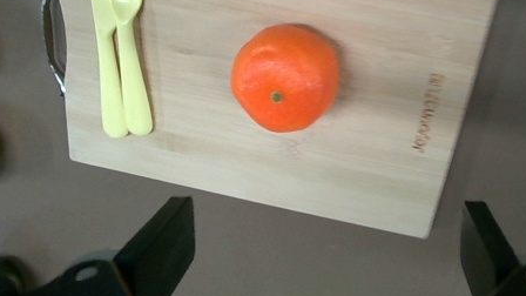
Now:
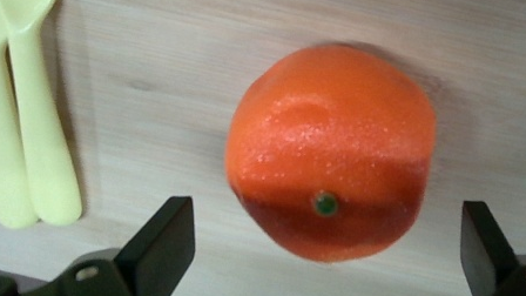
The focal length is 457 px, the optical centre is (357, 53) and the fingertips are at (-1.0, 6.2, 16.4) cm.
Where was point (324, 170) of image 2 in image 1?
[275, 81]
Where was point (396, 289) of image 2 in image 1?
[333, 169]
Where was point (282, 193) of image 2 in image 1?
[256, 93]
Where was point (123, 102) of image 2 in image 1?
[176, 61]
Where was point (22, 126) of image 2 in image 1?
[122, 77]
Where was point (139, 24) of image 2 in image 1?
[184, 17]
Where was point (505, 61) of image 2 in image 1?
[377, 31]
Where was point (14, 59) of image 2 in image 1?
[119, 39]
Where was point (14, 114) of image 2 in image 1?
[118, 71]
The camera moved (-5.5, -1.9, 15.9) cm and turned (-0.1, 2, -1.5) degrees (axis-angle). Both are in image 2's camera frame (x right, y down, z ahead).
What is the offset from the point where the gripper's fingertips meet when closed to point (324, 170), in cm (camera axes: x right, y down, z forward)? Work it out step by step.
Match in image 1: (275, 81)
Lens distortion: small
Without the rotation = (275, 81) rotated by (0.1, -2, 1.5) degrees = (258, 78)
Disparity in y = 78 − 170 = -92 px
Pixels from centre = 78 − 53 = 25 px
Depth = (focal length × move down − pixels from centre × move ahead) ÷ disparity = (457 × (-1.9) − 25 × 15.9) ÷ (-92) = (-868.3 − 397.5) ÷ (-92) = -1265.8 ÷ (-92) = 13.8 cm
Right of the camera = (x − centre x) × depth ÷ focal length = (324 − 357) × 13.8 ÷ 457 = -1.0 cm
Down from the camera = (y − centre y) × depth ÷ focal length = (170 − 53) × 13.8 ÷ 457 = 3.5 cm
From the fingertips = (right, down, depth) − fingertips = (-1.0, 3.5, 13.8) − (-1.0, 6.2, 16.4) = (0.0, -2.7, -2.6) cm
Would the fingertips close on that exact spot? no
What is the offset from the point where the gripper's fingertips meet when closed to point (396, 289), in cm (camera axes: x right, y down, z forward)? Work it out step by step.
Match in image 1: (333, 169)
Lens distortion: small
Without the rotation = (333, 169) rotated by (0.1, -2, 1.5) degrees = (314, 168)
Disparity in y = 168 − 289 = -121 px
Pixels from centre = 168 − 53 = 115 px
Depth = (focal length × move down − pixels from centre × move ahead) ÷ disparity = (457 × (-1.9) − 115 × 15.9) ÷ (-121) = (-868.3 − 1828.5) ÷ (-121) = -2696.8 ÷ (-121) = 22.3 cm
Right of the camera = (x − centre x) × depth ÷ focal length = (396 − 357) × 22.3 ÷ 457 = 1.9 cm
Down from the camera = (y − centre y) × depth ÷ focal length = (289 − 53) × 22.3 ÷ 457 = 11.5 cm
From the fingertips = (right, down, depth) − fingertips = (1.9, 11.5, 22.3) − (-1.0, 6.2, 16.4) = (2.9, 5.3, 5.9) cm
Would the fingertips close on that exact spot? no
